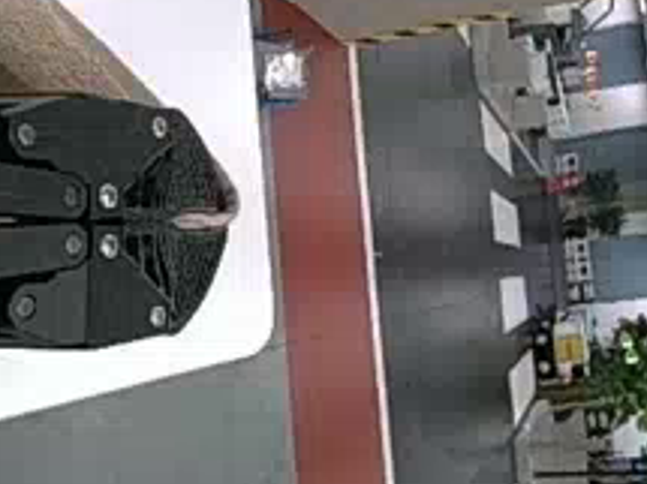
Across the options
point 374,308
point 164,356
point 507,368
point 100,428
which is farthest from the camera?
point 507,368

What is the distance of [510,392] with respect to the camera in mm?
6265

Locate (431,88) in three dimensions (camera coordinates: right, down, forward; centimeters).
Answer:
(81.7, -115.1, 480.4)

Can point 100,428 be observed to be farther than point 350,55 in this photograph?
No

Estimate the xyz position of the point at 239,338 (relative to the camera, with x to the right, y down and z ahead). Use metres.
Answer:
(-0.062, 0.074, 0.528)

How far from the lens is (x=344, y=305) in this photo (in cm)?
281.6

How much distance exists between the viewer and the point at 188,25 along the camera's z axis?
1.681ft

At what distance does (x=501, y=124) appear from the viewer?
781.2 centimetres

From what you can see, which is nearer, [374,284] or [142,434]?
[142,434]

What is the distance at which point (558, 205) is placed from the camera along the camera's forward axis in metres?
11.15

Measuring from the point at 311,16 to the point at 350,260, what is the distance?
1063 mm

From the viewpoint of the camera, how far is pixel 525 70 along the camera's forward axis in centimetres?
693.9

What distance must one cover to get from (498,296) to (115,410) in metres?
5.20

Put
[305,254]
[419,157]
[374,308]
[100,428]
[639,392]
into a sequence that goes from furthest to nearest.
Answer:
[639,392], [419,157], [374,308], [305,254], [100,428]

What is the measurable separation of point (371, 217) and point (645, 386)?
6.67 meters

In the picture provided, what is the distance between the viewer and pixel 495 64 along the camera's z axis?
270.88 inches

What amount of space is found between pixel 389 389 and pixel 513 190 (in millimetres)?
5675

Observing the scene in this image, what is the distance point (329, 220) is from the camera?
278.6cm

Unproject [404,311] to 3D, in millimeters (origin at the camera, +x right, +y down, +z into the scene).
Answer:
(453, 377, 3565)

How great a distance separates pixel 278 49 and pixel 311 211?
0.69 meters

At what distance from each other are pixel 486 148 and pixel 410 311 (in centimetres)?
351.9

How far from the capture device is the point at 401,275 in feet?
11.82
